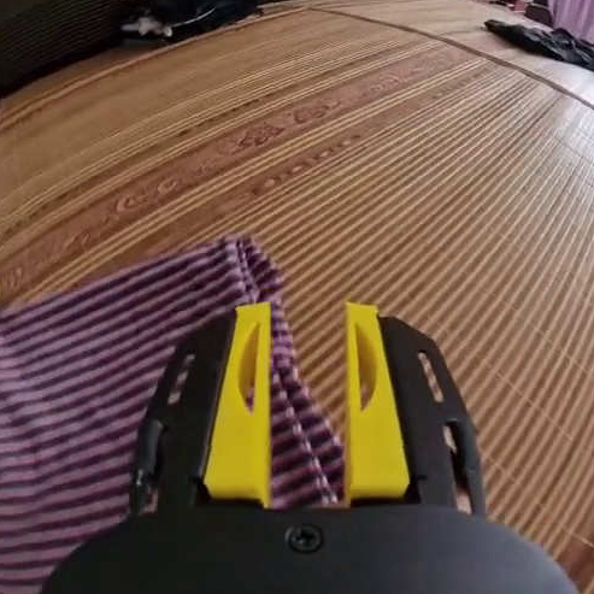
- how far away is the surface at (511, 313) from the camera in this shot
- 378 mm
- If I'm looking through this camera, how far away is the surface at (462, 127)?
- 611 mm
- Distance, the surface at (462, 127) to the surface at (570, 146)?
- 277 mm
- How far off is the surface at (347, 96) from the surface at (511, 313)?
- 599 mm
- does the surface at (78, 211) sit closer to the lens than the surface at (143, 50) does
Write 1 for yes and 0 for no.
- 1
